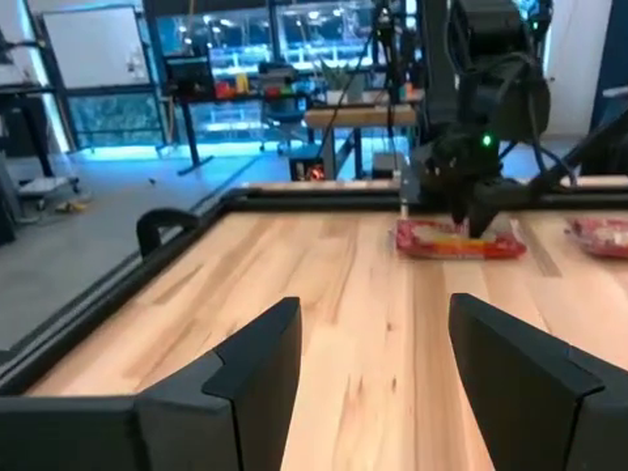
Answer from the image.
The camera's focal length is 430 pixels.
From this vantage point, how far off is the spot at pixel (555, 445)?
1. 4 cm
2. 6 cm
2. 6 cm
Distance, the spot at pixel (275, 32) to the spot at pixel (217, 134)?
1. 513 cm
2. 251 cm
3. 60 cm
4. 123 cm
4. 123 cm
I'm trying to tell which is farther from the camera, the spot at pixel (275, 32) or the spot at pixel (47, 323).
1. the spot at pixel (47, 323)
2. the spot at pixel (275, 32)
2. the spot at pixel (275, 32)
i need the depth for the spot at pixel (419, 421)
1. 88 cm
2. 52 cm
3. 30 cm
3. 30 cm
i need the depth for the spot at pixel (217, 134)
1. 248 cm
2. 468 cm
2. 468 cm
